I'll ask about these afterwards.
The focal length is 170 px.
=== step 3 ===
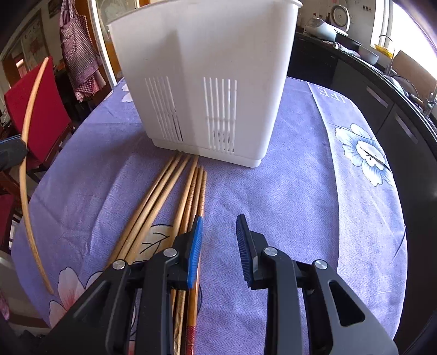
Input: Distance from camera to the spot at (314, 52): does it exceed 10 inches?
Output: yep
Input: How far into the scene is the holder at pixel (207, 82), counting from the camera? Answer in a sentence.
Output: In this image, the depth of the holder at pixel (207, 82) is roughly 4.1 inches.
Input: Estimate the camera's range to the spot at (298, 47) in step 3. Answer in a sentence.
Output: The spot at (298, 47) in step 3 has a depth from the camera of 31.4 inches.
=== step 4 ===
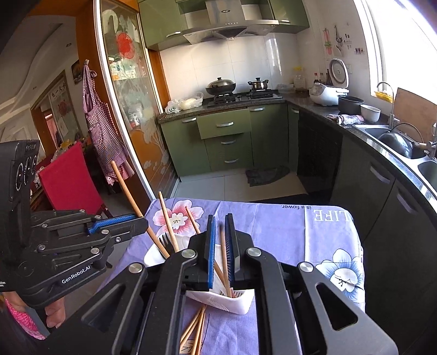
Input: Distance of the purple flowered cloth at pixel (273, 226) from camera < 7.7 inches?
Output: nope
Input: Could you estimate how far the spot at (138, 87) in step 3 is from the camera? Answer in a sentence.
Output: The range from the camera to the spot at (138, 87) in step 3 is 4.8 inches.
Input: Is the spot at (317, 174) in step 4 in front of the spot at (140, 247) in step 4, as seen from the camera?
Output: nope
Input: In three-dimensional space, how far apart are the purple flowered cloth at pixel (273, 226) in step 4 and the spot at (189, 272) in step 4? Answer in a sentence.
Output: The real-world distance between the purple flowered cloth at pixel (273, 226) in step 4 and the spot at (189, 272) in step 4 is approximately 14.3 inches.
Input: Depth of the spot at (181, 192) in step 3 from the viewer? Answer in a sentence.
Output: Measured from the camera, the spot at (181, 192) in step 3 is 6.4 inches away.
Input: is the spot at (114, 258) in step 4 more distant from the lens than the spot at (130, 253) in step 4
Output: yep
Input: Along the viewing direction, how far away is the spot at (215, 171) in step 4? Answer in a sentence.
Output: From the look of it, the spot at (215, 171) in step 4 is 75.5 inches from the camera.
